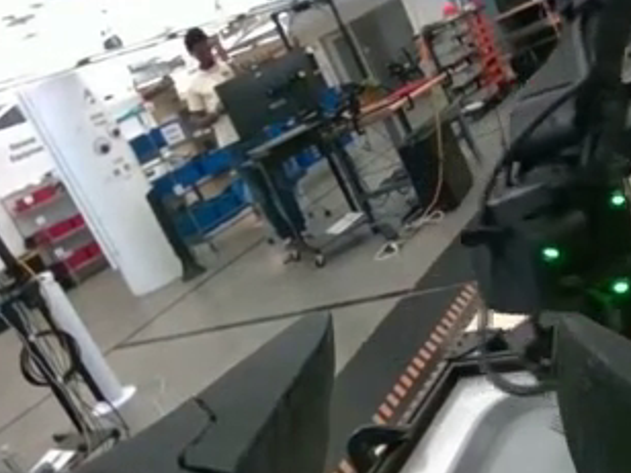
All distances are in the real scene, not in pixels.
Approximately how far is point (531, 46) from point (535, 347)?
5291 millimetres

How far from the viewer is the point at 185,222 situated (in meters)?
5.96

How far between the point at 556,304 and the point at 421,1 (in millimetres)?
5553

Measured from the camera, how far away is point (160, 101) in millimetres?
5908

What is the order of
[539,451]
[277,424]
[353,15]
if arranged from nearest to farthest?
[277,424] < [539,451] < [353,15]

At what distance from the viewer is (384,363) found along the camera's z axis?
9.880 ft

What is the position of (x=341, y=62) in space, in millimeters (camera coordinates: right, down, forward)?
(229, -1477, 5610)

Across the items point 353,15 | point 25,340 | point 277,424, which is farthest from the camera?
point 353,15

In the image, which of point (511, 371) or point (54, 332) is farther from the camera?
point (54, 332)

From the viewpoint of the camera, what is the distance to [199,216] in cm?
593.0

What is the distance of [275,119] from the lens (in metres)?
4.88

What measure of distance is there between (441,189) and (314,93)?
116.5cm

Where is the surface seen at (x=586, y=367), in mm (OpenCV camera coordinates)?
(37, 18, 87)

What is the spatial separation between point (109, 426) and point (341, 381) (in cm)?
140.0

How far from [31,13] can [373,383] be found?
4382 mm

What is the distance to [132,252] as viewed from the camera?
5.86 meters

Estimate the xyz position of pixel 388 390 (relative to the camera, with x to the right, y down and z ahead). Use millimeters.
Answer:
(309, 640, 2762)

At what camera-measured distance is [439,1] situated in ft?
18.12

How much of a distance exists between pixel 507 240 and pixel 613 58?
0.17m

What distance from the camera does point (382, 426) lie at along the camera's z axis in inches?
30.56

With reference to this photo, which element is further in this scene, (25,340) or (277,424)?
(25,340)

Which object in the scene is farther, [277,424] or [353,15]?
[353,15]

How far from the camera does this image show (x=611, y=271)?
44.9 cm
